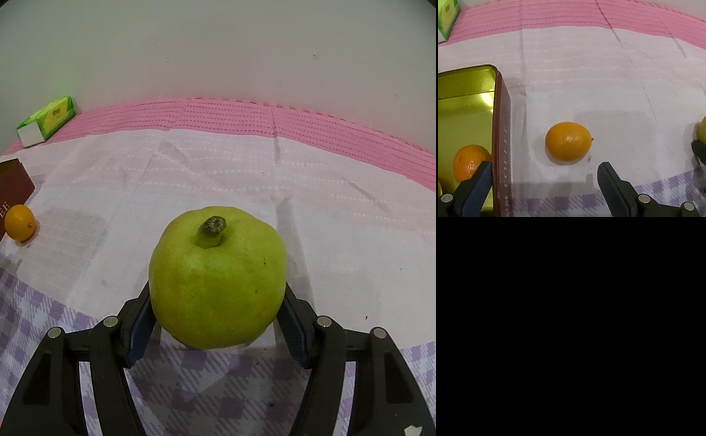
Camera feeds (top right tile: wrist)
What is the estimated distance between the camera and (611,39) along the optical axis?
25.1cm

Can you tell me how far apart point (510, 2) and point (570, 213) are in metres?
0.381

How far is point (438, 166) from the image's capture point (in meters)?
0.134

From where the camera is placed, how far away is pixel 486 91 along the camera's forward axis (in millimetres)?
179

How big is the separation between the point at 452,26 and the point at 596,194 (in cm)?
38.0

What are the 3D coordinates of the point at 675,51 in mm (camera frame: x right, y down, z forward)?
(195, -106, 262)

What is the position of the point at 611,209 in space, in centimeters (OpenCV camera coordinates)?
(2.5, 5.7, 8.4)

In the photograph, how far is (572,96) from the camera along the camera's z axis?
0.191 metres

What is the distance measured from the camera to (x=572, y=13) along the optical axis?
11.06 inches

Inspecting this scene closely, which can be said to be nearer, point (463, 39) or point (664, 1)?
point (463, 39)

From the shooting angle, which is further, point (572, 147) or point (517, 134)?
point (517, 134)

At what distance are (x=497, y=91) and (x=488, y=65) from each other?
0.034 m

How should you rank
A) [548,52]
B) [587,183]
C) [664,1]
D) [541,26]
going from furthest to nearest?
1. [664,1]
2. [541,26]
3. [548,52]
4. [587,183]

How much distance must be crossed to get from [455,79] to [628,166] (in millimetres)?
201

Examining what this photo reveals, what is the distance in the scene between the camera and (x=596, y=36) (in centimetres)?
25.0

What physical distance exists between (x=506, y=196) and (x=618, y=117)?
0.136 meters

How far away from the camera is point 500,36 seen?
0.785ft

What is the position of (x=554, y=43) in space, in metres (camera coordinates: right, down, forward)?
(-0.024, -0.095, 0.234)

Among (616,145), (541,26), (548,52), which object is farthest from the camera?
(541,26)

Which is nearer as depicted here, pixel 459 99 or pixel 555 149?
pixel 555 149

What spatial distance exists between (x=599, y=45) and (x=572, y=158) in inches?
6.81

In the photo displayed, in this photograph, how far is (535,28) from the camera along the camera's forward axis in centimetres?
25.1

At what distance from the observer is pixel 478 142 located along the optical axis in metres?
0.154
